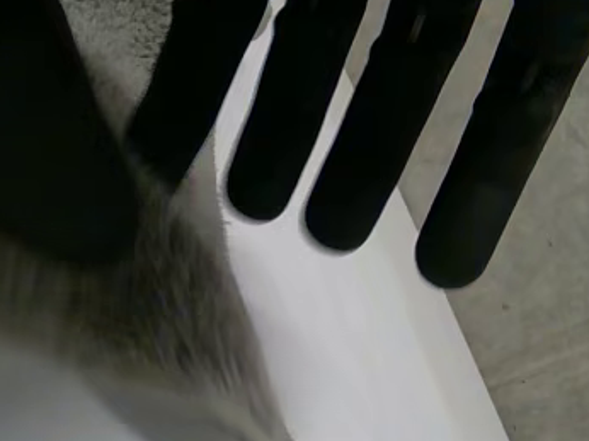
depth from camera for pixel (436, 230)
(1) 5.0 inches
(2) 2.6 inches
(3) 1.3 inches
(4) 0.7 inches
1
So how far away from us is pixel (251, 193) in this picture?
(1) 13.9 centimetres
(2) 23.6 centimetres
1
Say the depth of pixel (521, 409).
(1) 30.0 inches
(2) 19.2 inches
2
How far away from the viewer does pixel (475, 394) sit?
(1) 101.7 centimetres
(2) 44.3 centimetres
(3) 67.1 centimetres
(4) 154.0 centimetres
2
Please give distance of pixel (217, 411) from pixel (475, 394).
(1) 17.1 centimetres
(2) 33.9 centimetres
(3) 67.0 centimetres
2
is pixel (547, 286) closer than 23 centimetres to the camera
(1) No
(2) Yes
1
